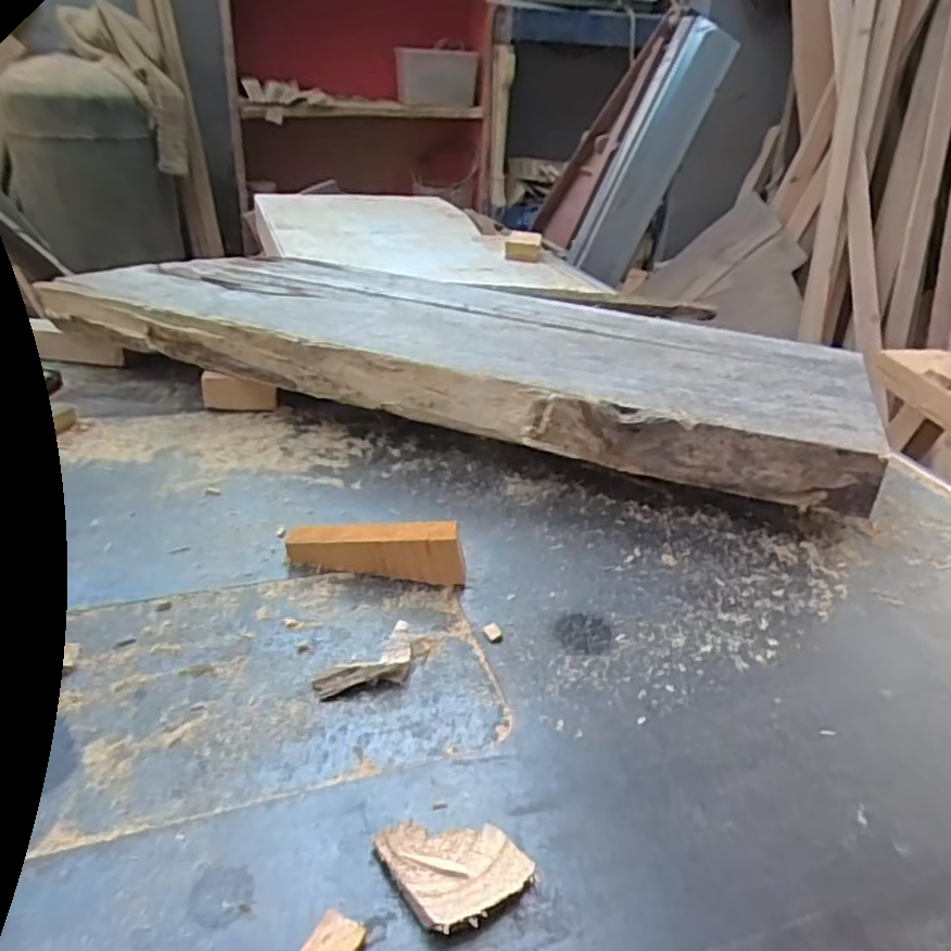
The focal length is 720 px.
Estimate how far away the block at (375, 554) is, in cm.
40.9
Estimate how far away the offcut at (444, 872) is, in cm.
26.3
